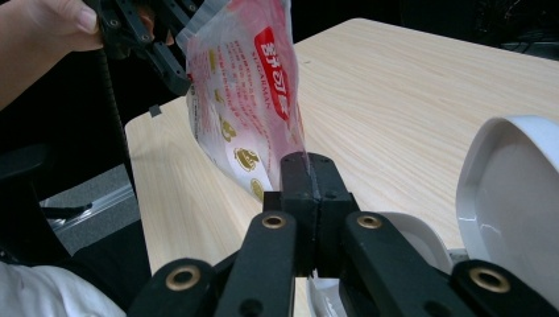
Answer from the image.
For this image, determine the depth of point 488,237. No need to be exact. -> About 14cm from the camera.
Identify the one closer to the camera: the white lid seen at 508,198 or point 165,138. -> Pretty sure it's the white lid seen at 508,198.
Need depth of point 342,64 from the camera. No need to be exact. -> Point 342,64 sits about 55cm away.
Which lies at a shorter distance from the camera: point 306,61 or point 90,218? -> I'd say point 306,61.
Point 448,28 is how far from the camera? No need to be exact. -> 139cm or so.
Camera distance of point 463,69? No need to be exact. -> About 44cm.
